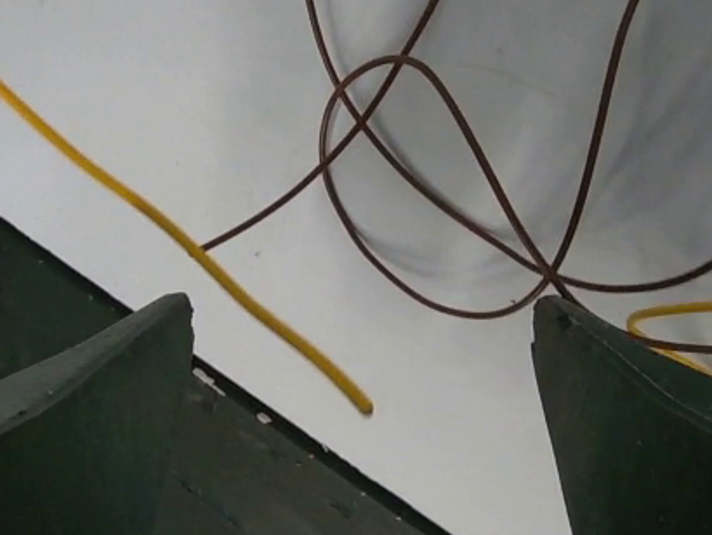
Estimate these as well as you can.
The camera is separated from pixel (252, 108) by 8 in.
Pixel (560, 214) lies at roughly 6 in from the camera.
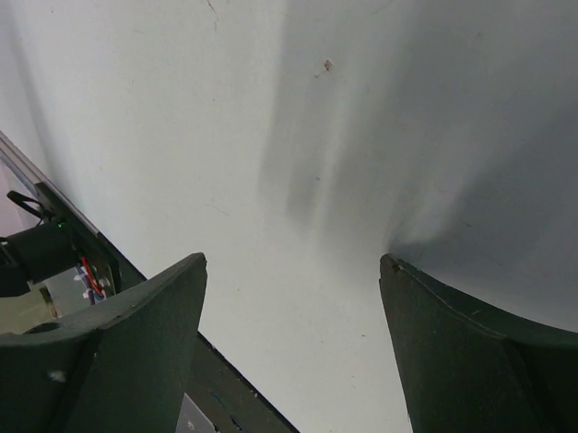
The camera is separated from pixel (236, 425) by 13 in.
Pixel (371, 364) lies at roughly 7 in from the camera.
